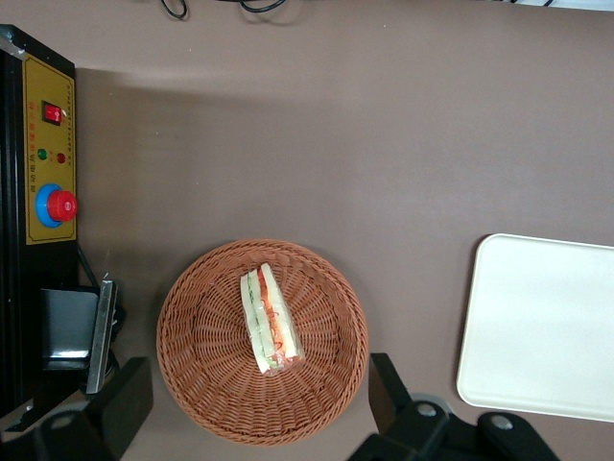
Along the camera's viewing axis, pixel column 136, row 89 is 54.7 cm out.
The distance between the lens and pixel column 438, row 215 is 55.4 cm.
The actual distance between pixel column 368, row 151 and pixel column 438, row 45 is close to 18.3 cm.
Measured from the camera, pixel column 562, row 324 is 56.1 cm away.
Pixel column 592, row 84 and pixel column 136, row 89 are 66.8 cm apart.
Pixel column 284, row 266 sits 54.6 cm from the camera.
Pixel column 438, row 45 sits 53.9 cm from the camera.
